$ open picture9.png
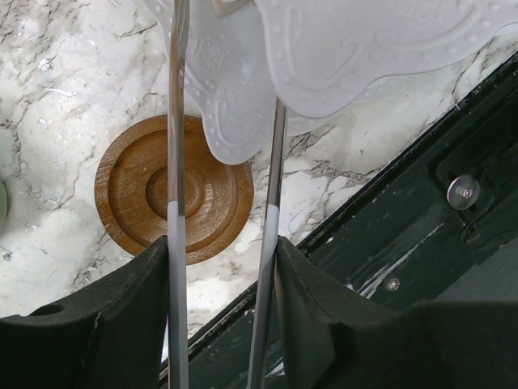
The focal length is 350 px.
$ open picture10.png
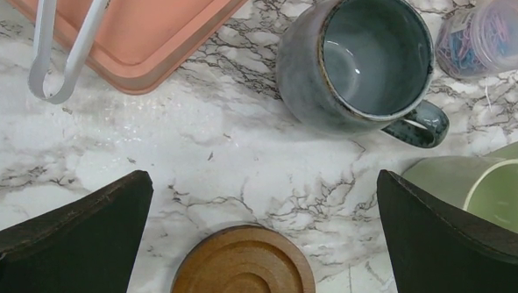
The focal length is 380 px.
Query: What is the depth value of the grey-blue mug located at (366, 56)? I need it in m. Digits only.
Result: 0.292
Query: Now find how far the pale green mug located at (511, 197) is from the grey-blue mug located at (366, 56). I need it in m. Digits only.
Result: 0.157
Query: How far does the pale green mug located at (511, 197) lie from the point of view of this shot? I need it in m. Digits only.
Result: 0.284
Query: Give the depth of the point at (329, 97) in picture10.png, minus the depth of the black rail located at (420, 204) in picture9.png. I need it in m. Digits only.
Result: -0.082
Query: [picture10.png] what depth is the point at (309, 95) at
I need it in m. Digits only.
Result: 0.229
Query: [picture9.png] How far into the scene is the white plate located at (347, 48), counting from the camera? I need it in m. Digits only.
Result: 0.108
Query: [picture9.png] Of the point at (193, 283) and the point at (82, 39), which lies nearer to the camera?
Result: point at (82, 39)
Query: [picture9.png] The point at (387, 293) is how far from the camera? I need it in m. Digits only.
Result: 0.315
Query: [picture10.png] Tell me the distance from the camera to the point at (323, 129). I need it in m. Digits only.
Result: 0.257
